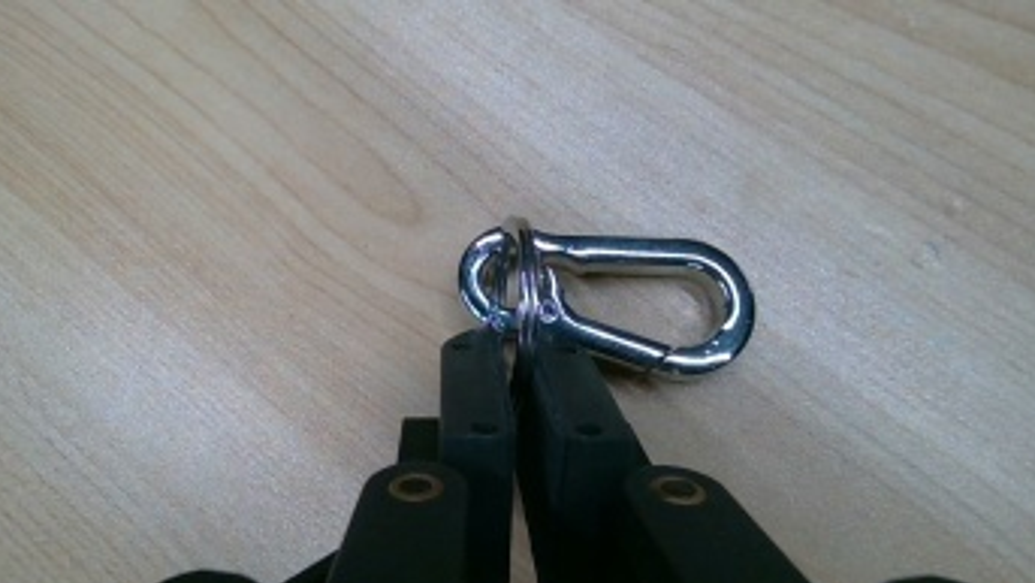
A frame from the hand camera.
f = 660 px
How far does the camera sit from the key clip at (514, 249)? 9.8 centimeters.
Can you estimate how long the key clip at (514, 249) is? 4.8 centimeters.
